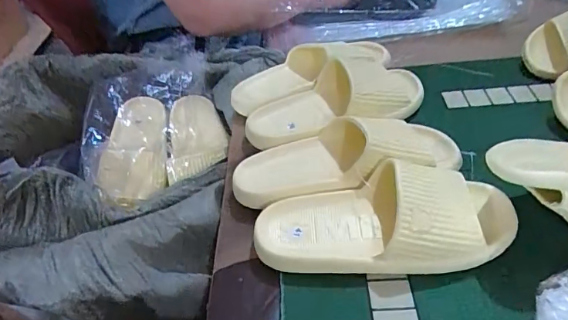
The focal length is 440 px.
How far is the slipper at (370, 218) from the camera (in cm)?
44.1
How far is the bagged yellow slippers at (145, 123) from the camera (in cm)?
69.6
